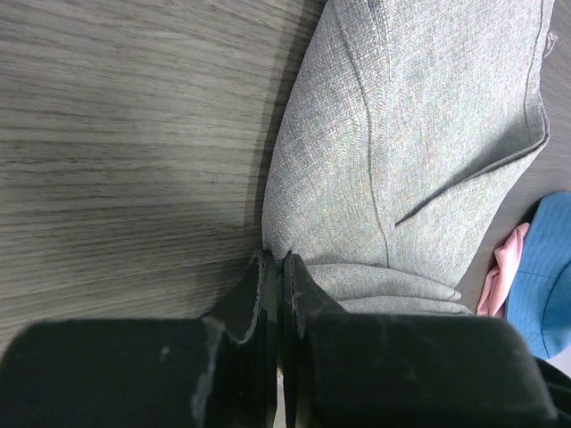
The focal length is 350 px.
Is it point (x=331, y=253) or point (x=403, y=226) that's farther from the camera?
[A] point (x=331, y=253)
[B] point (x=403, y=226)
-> [B]
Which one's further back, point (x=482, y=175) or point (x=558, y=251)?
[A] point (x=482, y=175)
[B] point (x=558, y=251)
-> [B]
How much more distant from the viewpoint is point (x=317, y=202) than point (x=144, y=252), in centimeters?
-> 3.0cm
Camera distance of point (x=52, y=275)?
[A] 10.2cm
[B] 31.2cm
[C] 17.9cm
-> [A]
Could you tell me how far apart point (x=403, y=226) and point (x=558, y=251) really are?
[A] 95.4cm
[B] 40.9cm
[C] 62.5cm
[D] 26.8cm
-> [D]
